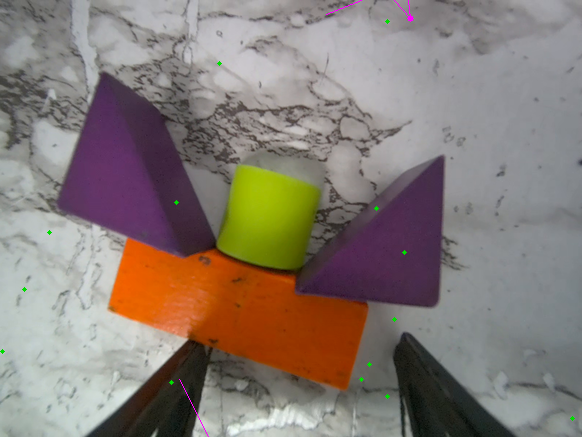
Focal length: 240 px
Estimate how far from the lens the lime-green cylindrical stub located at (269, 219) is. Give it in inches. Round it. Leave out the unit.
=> 3
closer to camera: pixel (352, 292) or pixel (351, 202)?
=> pixel (352, 292)
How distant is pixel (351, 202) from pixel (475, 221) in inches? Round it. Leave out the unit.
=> 2
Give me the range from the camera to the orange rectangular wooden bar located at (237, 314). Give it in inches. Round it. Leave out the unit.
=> 3
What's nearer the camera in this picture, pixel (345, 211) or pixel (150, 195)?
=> pixel (150, 195)
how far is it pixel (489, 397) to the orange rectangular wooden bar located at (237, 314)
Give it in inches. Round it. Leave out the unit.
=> 4
